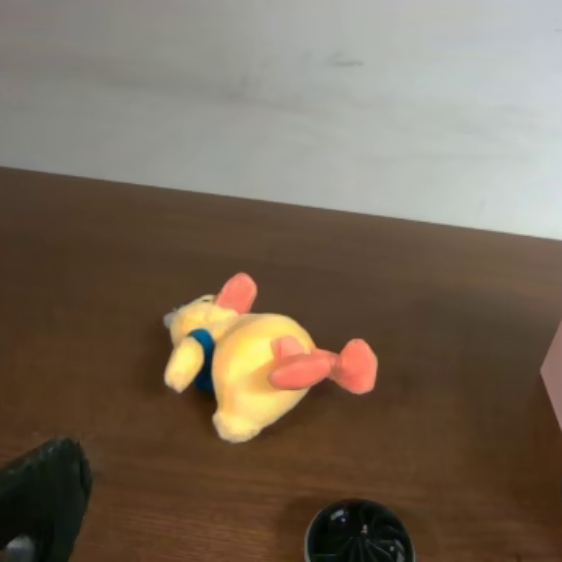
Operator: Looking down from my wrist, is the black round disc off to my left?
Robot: No.
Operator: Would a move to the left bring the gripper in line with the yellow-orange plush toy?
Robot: Yes.
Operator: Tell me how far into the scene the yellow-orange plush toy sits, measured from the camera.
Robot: 11.7 inches.
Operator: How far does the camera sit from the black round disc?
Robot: 9.5 inches.
